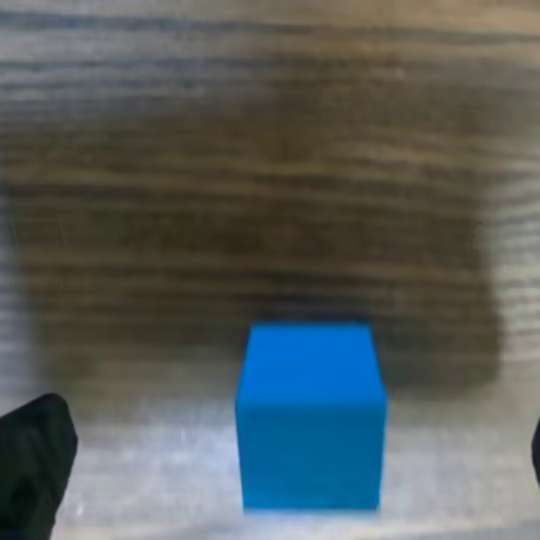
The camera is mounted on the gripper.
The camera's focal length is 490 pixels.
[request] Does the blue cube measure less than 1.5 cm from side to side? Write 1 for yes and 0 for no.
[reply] 0
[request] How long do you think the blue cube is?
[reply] About 3.6 cm
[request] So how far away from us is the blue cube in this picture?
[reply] About 8.2 cm
